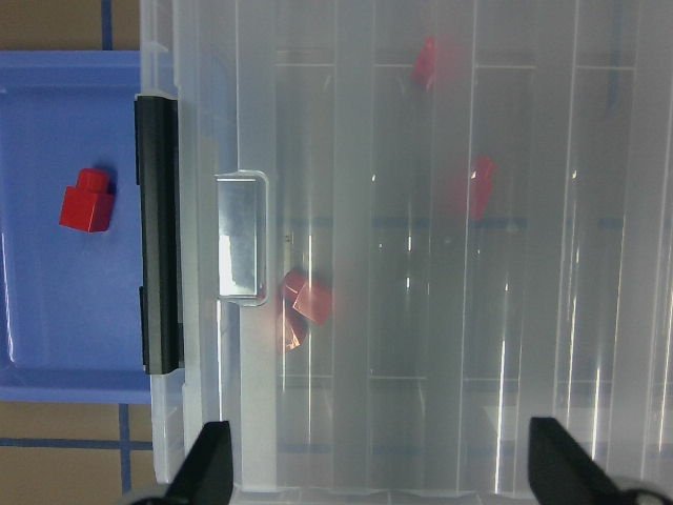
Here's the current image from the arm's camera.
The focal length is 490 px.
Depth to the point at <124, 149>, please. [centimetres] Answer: 46.9 centimetres.
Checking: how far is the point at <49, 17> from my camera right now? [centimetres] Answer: 45.8 centimetres.
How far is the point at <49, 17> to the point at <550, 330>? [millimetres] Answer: 508 millimetres.
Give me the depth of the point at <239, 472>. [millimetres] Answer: 275 millimetres.
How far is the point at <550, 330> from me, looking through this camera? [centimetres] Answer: 25.3 centimetres.
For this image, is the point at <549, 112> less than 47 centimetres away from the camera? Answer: Yes.
